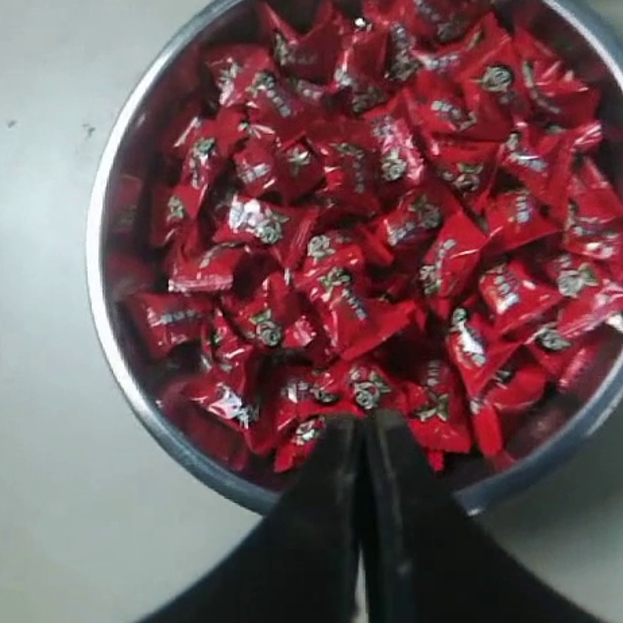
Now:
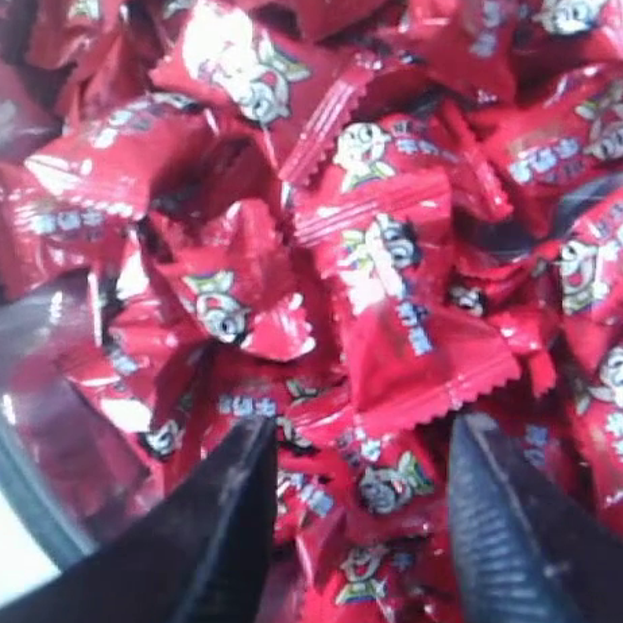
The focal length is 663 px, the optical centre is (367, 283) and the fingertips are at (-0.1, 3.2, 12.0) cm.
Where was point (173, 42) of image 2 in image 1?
[220, 221]
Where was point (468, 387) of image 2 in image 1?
[388, 332]
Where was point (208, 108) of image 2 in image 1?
[245, 244]
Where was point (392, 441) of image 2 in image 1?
[362, 366]
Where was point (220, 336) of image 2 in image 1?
[270, 343]
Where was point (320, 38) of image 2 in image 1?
[291, 202]
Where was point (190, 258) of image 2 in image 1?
[249, 309]
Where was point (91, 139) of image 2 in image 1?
[196, 265]
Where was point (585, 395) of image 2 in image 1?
[447, 333]
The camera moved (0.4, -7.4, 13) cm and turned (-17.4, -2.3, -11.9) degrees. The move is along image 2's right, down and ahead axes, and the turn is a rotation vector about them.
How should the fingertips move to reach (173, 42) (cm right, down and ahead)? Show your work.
In image 1: (220, 221)
Lens distortion: small
Without the rotation = (220, 221) rotated by (17.4, 2.3, 11.9) degrees = (275, -22)
Shift in x = 275 - 173 = 102 px
Pixels from centre = 275 - 367 = -92 px
Depth = (focal length * move right - pixels from centre * move ahead) / shift = (663 * 0.4 - (-92) * 13) / 102 = (265.2 - (-1196)) / 102 = 1461.2 / 102 = 14.3 cm
Right of the camera = (x - centre x) * depth / focal length = (173 - 367) * 14.3 / 663 = -4.2 cm
Down from the camera = (y - centre y) * depth / focal length = (42 - 283) * 14.3 / 663 = -5.2 cm
From the fingertips = (right, down, depth) - fingertips = (-4.2, -5.2, 14.3) - (-0.1, 3.2, 12.0) = (-4.1, -8.4, 2.3) cm
Between the fingers? no
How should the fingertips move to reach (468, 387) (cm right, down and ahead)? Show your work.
In image 1: (388, 332)
Lens distortion: small
Without the rotation = (388, 332) rotated by (17.4, 2.3, 11.9) degrees = (426, 135)
Shift in y = 135 - 387 = -252 px
Pixels from centre = 135 - 283 = -148 px
Depth = (focal length * move down - pixels from centre * move ahead) / shift = (663 * (-7.4) - (-148) * 13) / (-252) = (-4906.2 - (-1924)) / (-252) = -2982.2 / (-252) = 11.8 cm
Right of the camera = (x - centre x) * depth / focal length = (468 - 367) * 11.8 / 663 = 1.8 cm
Down from the camera = (y - centre y) * depth / focal length = (387 - 283) * 11.8 / 663 = 1.9 cm
From the fingertips = (right, down, depth) - fingertips = (1.8, 1.9, 11.8) - (-0.1, 3.2, 12.0) = (1.9, -1.3, -0.2) cm
Between the fingers? maybe
